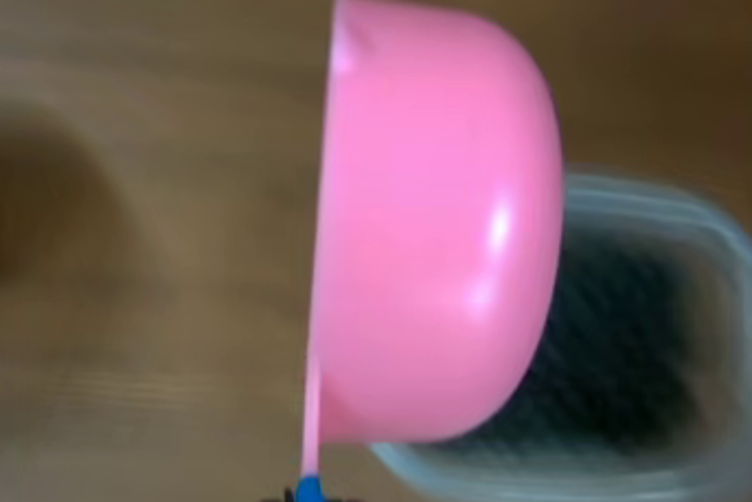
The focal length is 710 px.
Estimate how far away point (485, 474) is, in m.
0.29
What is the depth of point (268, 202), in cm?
32.8
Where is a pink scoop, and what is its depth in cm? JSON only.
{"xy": [441, 143], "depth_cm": 9.0}
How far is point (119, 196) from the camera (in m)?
0.32
